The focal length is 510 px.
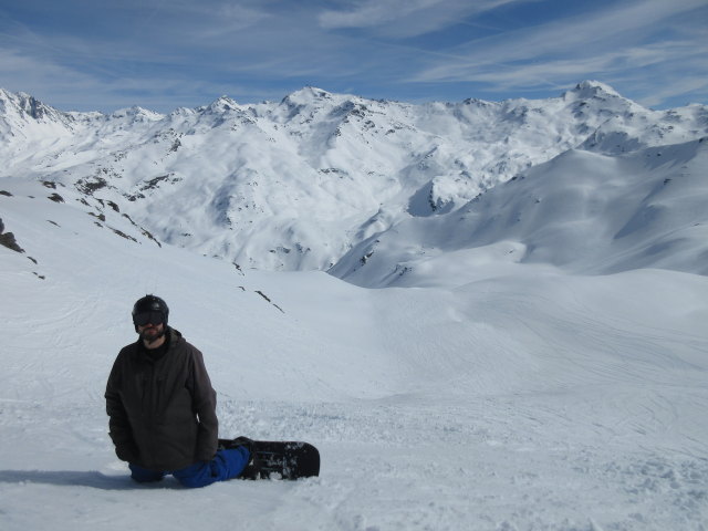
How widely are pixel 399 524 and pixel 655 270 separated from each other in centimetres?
4834

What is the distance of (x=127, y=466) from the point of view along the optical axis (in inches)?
251

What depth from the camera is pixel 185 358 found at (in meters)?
5.09

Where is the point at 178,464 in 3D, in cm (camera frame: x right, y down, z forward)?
(-180, 204, 523)

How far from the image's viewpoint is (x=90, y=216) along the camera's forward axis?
3547 centimetres

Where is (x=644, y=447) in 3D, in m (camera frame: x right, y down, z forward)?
(6.10, 3.82, 10.70)

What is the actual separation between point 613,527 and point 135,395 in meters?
4.98

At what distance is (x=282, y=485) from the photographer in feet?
18.8

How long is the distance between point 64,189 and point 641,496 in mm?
49436

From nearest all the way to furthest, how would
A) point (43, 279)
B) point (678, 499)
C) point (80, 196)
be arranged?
1. point (678, 499)
2. point (43, 279)
3. point (80, 196)

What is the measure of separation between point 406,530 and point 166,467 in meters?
2.48

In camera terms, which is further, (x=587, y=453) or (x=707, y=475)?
(x=587, y=453)

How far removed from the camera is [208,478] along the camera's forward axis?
545 centimetres

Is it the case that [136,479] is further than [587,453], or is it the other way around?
[587,453]

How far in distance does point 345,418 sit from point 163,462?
6348mm

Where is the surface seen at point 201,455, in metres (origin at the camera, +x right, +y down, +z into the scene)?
(-1.58, 1.97, 5.30)

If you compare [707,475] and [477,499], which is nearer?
[477,499]

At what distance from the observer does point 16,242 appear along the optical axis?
2038 cm

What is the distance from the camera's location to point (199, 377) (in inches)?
202

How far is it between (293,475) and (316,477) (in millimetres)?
275

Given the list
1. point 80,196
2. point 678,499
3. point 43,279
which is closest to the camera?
point 678,499

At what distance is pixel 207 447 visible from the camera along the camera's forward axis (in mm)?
5293

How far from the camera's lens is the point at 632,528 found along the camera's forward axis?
16.8 ft
